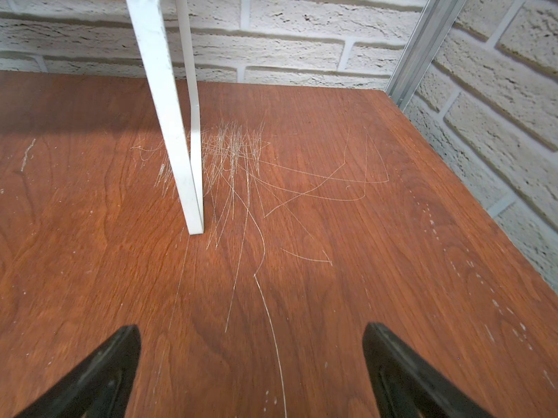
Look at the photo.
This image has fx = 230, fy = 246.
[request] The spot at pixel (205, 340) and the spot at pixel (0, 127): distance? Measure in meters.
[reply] roughly 0.319 m
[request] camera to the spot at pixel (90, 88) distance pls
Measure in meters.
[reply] roughly 0.304 m
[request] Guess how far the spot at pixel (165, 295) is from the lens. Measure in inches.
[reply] roughly 6.3 in
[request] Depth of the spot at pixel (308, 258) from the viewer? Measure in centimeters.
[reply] roughly 20.1 cm
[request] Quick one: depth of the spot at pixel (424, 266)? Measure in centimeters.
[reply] roughly 22.1 cm
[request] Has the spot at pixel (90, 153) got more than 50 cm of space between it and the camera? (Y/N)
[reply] N
